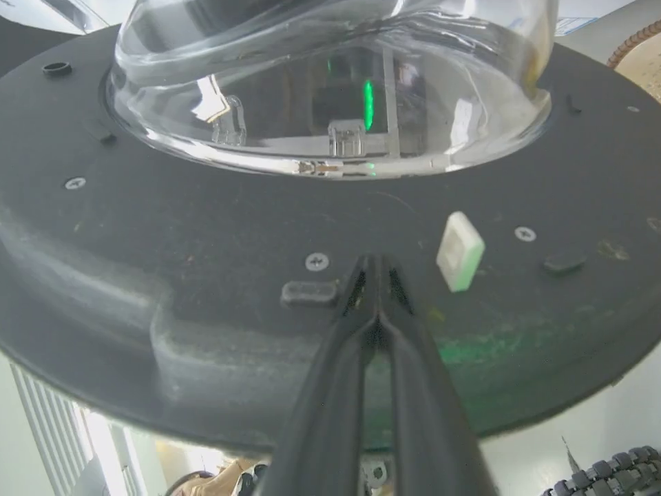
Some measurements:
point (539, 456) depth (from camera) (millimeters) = 744
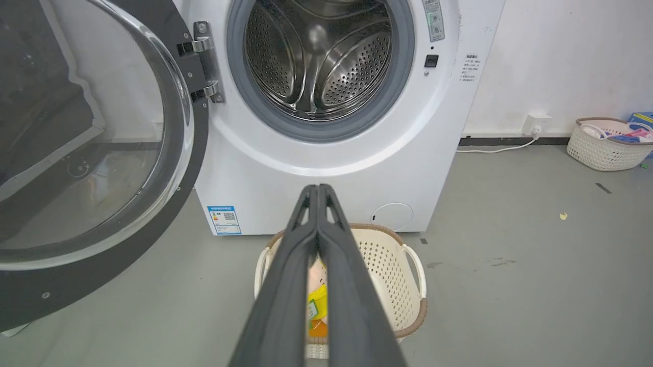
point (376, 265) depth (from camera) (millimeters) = 599
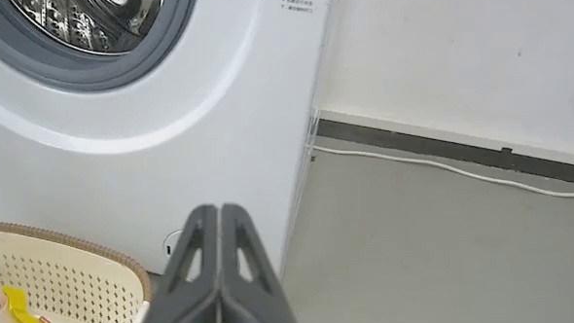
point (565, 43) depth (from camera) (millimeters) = 954
